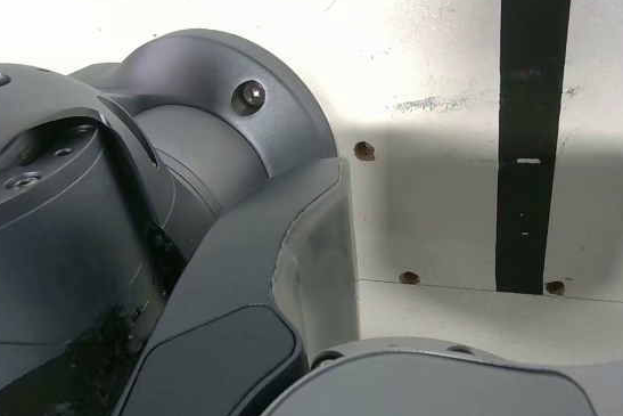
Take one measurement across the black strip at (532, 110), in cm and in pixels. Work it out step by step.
Actual size ≈ 1.9 cm
Opposite edges: (500, 110), (558, 111)
Size in pixels = sqrt((558 - 500)^2 + (111 - 110)^2) = 58 px
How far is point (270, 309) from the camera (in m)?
0.074
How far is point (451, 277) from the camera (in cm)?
20.7
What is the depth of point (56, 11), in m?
0.186
